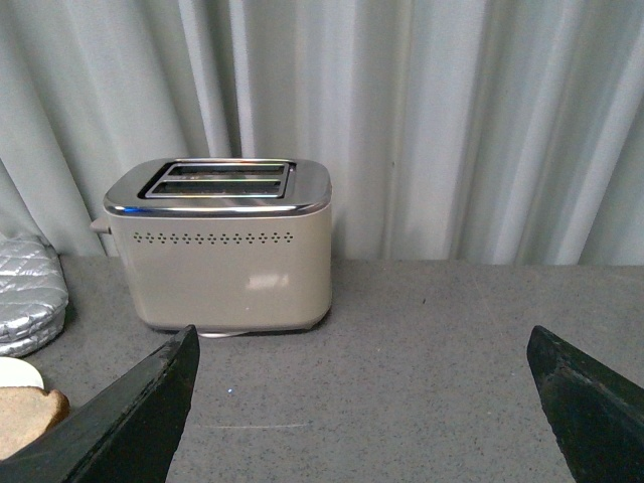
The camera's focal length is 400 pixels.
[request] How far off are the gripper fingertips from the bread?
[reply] about 41.9 cm
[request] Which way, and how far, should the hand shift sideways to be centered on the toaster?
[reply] left 11.4 cm
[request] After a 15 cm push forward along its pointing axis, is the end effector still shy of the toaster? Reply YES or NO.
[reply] YES
